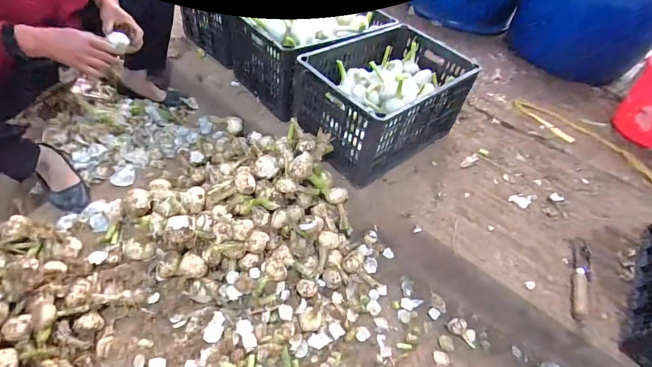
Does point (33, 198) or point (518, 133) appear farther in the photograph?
point (518, 133)

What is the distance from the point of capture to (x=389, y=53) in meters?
1.01

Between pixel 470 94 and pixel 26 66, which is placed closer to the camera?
pixel 26 66

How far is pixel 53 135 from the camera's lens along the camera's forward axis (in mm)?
952

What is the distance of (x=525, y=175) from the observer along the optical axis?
95.3cm

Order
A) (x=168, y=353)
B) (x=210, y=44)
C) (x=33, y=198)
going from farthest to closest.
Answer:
(x=210, y=44), (x=33, y=198), (x=168, y=353)

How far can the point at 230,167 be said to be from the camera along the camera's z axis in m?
0.89

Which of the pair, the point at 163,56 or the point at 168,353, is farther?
the point at 163,56

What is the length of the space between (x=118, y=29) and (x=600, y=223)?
130.8cm

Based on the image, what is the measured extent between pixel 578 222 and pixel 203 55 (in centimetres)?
124.7

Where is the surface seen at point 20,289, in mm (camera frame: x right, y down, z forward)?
(-576, 201, 641)

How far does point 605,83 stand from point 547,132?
0.30 meters

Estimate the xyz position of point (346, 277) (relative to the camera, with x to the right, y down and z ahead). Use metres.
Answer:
(0.049, 0.227, 0.821)

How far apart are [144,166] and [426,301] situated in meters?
0.86

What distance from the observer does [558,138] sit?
1.09m

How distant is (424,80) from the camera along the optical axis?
37.90 inches

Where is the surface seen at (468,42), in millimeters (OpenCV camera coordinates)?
(604, -595, 1436)

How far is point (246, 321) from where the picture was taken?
2.389 ft

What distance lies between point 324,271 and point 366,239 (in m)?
0.14

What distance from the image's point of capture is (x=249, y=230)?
73.8cm

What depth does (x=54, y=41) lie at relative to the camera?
712mm

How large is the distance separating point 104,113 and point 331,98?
700mm

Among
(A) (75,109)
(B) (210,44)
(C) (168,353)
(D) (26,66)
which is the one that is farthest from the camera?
(B) (210,44)
